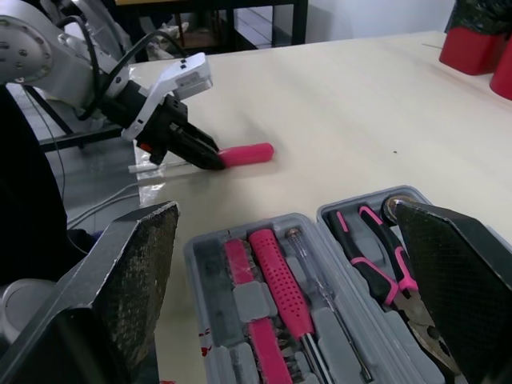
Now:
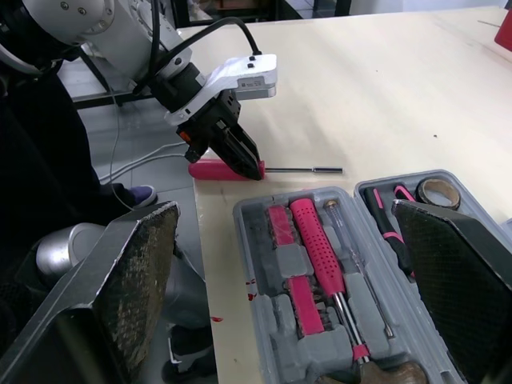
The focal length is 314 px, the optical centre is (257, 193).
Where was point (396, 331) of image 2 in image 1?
[374, 372]
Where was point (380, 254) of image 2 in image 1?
[349, 283]
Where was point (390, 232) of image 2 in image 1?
[357, 257]
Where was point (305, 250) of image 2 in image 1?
[266, 288]
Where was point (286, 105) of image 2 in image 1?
[241, 132]
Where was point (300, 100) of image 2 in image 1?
[256, 126]
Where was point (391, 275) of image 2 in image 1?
[363, 306]
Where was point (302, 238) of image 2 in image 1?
[263, 273]
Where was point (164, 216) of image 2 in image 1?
on the gripper
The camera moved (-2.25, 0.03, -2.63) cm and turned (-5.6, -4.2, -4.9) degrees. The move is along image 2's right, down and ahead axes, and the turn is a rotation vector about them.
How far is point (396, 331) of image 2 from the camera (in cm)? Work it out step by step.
Match in image 1: (374, 372)
Lens distortion: small
With the camera's turn undone = (374, 372) rotated by (5.6, 4.2, 4.9) degrees = (380, 348)
Disparity in y = 348 - 331 = 17 px
Pixels from centre = 348 - 193 = 155 px
Depth = (focal length · move down - pixels from centre · move ahead) / disparity = (314 · 0.03 - 155 · (-2.63)) / 17 = (9.42 - (-407.65)) / 17 = 417.07 / 17 = 24.5 cm
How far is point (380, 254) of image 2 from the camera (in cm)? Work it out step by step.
Match in image 1: (349, 283)
Lens distortion: small
With the camera's turn undone = (349, 283) rotated by (5.6, 4.2, 4.9) degrees = (365, 261)
Disparity in x = 365 - 380 = -15 px
Pixels from centre = 365 - 257 = 108 px
Depth = (focal length · move right - pixels from centre · move ahead) / disparity = (314 · (-2.25) - 108 · (-2.63)) / (-15) = (-706.5 - (-284.04)) / (-15) = -422.46 / (-15) = 28.2 cm
